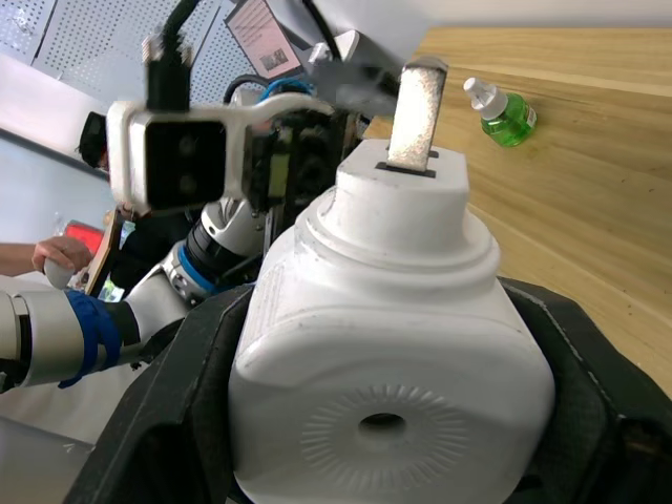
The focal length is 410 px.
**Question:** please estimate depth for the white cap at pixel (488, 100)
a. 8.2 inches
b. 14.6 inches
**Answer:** b

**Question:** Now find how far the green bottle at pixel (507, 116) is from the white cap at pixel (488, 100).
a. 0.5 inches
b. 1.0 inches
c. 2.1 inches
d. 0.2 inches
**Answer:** b

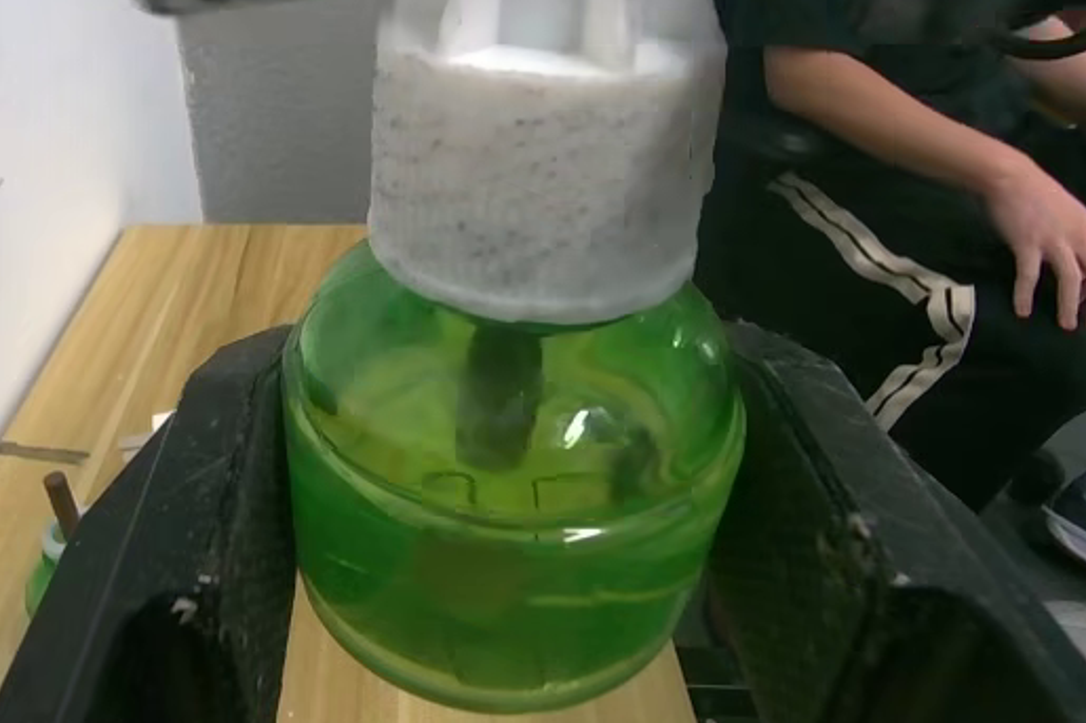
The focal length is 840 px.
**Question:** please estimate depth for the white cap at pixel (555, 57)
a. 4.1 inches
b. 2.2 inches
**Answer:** b

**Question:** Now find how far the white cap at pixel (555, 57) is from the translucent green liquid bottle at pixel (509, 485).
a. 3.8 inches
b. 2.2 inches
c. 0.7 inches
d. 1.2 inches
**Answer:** d

